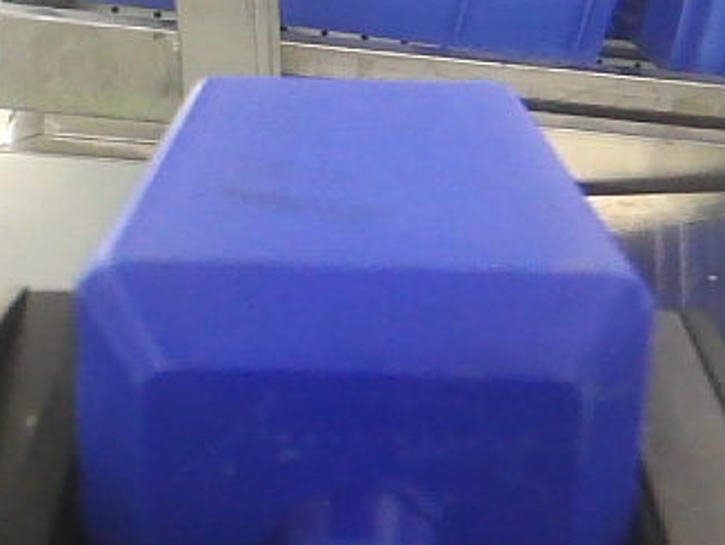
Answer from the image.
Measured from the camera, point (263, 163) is 10 centimetres away.
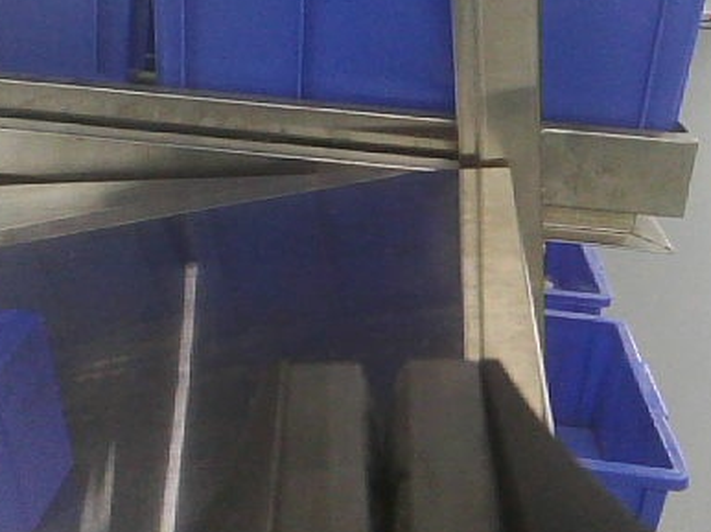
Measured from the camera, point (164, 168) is 74 centimetres away.
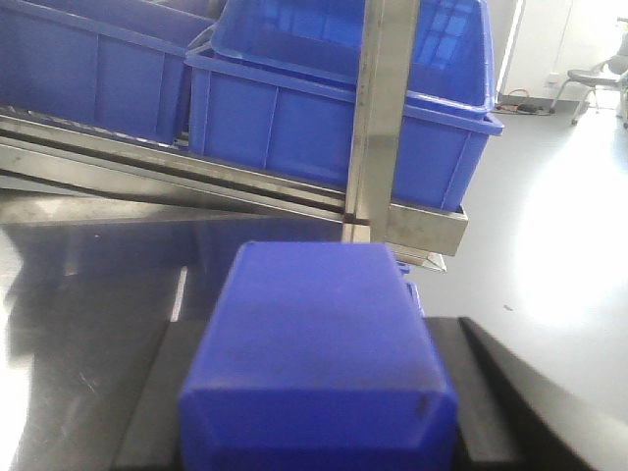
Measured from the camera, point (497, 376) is 9 centimetres away.
